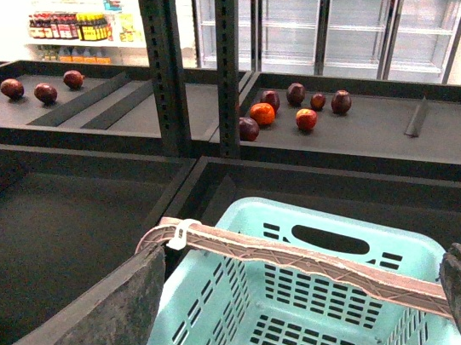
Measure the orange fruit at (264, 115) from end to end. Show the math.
Physical size ≈ 9.1 cm
Endpoints: (250, 115), (274, 115)
Size in the image = 274 − 250 = 24 px
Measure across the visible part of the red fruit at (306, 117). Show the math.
Physical size ≈ 7.7 cm
Endpoints: (306, 109), (306, 130)
Size in the image = 130 − 109 = 21 px
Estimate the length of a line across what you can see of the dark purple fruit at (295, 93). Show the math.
Physical size ≈ 9.9 cm
Endpoints: (294, 106), (297, 83)
Size in the image = √((297 − 294)² + (106 − 83)²) = 23 px
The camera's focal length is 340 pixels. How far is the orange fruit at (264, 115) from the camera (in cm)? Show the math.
Depth = focal length × physical size ÷ size in the image = 340 × 9.1 ÷ 24 = 128.9 cm
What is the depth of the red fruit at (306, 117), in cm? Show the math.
Depth = focal length × physical size ÷ size in the image = 340 × 7.7 ÷ 21 = 124.7 cm
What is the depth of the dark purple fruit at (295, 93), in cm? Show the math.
Depth = focal length × physical size ÷ size in the image = 340 × 9.9 ÷ 23 = 146.3 cm
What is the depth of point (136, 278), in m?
0.081
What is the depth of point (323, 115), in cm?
138.2
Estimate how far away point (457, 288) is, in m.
0.093
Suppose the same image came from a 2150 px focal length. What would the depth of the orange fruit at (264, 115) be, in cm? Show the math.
Depth = focal length × physical size ÷ size in the image = 2150 × 9.1 ÷ 24 = 815.2 cm
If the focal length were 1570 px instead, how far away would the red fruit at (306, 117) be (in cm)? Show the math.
Depth = focal length × physical size ÷ size in the image = 1570 × 7.7 ÷ 21 = 575.7 cm
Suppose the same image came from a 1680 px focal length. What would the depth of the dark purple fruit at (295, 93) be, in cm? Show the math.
Depth = focal length × physical size ÷ size in the image = 1680 × 9.9 ÷ 23 = 723.1 cm
